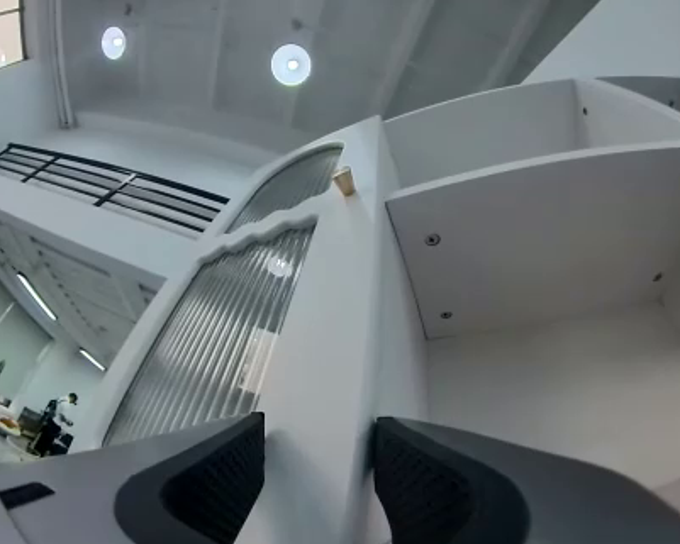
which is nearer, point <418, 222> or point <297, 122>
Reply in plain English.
Closer: point <418, 222>
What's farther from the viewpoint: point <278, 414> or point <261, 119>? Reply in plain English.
Point <261, 119>, it's more distant.
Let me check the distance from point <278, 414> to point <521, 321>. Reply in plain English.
Somewhere around 0.34 meters.
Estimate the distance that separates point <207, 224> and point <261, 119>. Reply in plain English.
Close to 2.38 meters.
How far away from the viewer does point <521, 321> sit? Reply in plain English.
Its depth is about 0.31 meters.
